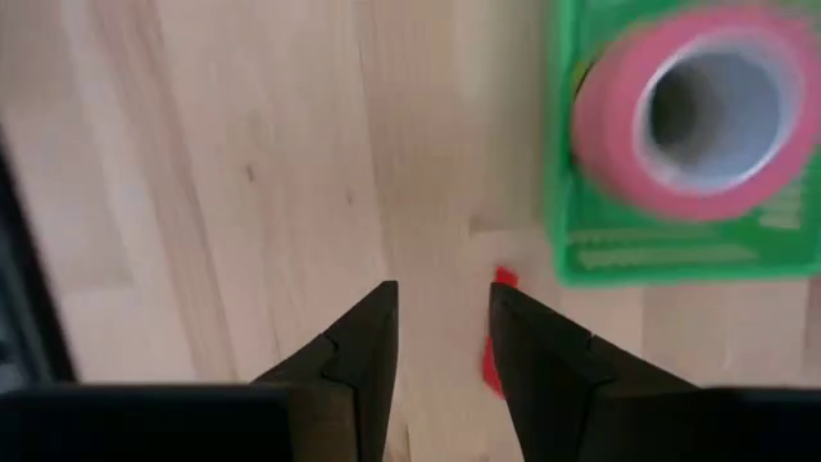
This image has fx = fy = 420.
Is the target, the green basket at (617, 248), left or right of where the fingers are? In this image, the green basket at (617, 248) sits on the gripper's right.
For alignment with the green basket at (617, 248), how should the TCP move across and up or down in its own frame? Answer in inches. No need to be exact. To line the gripper up with the green basket at (617, 248) in its own frame, it should move 4 in right and 1 in down.
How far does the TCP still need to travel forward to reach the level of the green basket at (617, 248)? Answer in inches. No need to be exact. The forward offset of the green basket at (617, 248) from the gripper's fingertips along the approach axis is 4 in.
